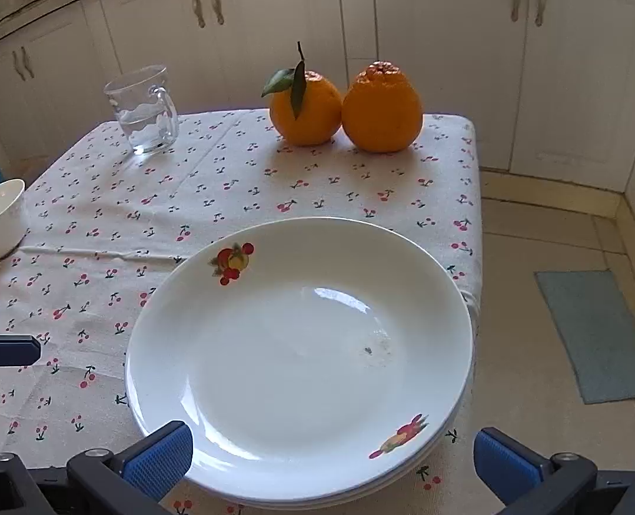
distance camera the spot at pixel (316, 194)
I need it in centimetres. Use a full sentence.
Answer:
The spot at pixel (316, 194) lies at roughly 39.0 centimetres from the camera.
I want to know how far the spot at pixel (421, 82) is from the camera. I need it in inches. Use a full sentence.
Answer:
In this image, the depth of the spot at pixel (421, 82) is roughly 42.9 inches.
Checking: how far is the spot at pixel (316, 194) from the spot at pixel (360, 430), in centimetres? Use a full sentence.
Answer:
The distance of the spot at pixel (316, 194) from the spot at pixel (360, 430) is about 24.6 centimetres.
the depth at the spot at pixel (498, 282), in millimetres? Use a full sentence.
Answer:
From where the picture was taken, the spot at pixel (498, 282) is about 1011 millimetres away.
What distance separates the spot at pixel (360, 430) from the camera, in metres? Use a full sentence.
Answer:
In this image, the depth of the spot at pixel (360, 430) is roughly 0.185 metres.
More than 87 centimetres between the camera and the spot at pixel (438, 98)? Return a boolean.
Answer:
True
